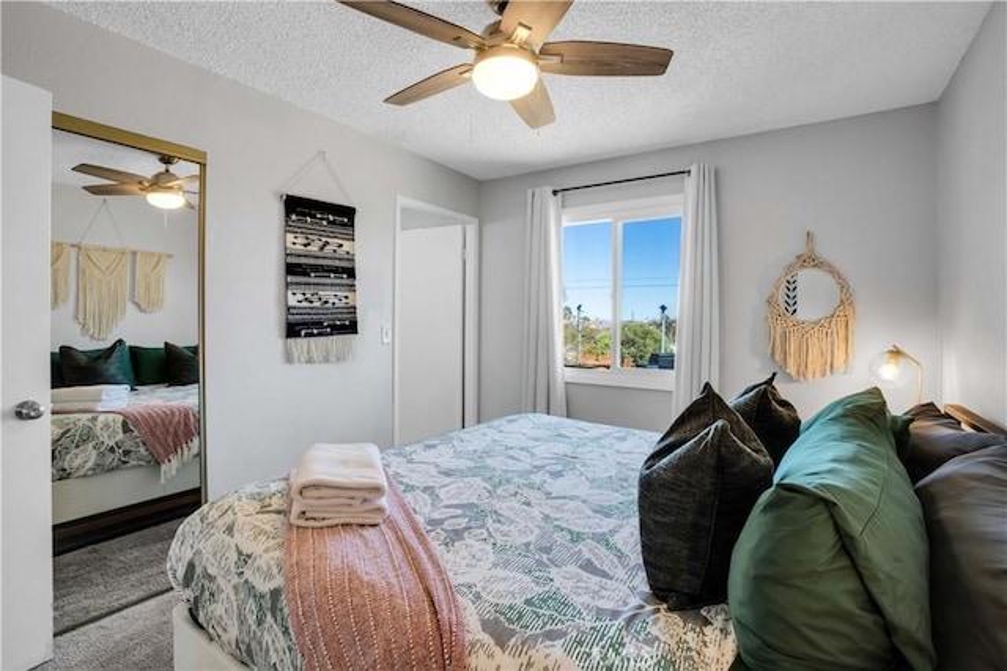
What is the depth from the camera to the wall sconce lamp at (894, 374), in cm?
284.0
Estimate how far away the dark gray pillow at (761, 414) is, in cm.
165.2
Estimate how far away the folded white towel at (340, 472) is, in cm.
143.3
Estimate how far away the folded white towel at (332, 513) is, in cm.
138.9
